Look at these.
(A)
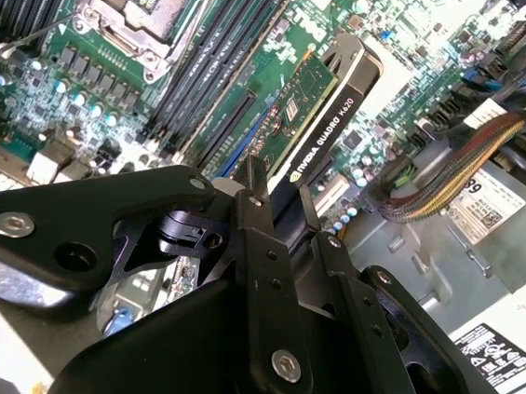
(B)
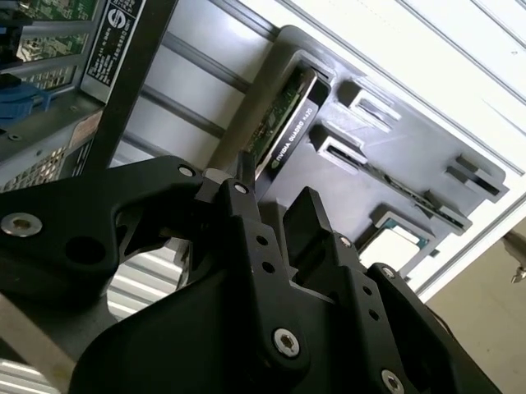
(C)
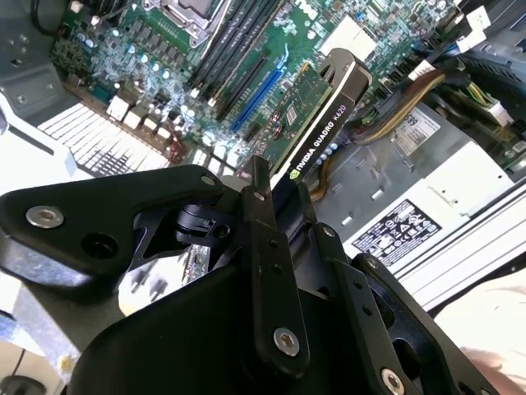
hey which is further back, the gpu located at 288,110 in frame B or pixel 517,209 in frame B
pixel 517,209 in frame B
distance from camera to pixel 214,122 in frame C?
15.3 inches
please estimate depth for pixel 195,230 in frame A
4.3 inches
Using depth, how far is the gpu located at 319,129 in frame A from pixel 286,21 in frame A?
5.3 inches
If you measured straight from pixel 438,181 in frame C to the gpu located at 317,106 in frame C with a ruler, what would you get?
7.1 inches
